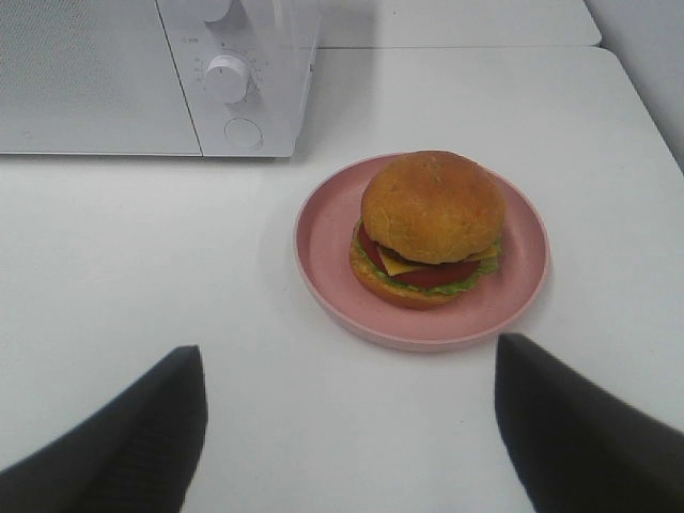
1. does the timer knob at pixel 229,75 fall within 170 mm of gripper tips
No
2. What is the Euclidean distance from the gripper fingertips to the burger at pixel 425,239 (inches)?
That's about 10.1 in.
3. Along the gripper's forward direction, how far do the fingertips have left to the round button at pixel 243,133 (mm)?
416 mm more.
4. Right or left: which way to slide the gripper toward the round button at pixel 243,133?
For the round button at pixel 243,133, it's left.
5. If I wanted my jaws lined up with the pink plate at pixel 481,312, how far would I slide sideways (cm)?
My estimate is 11.2 cm right.
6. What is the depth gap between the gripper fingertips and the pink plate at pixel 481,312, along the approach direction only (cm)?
The pink plate at pixel 481,312 is 26.1 cm ahead.
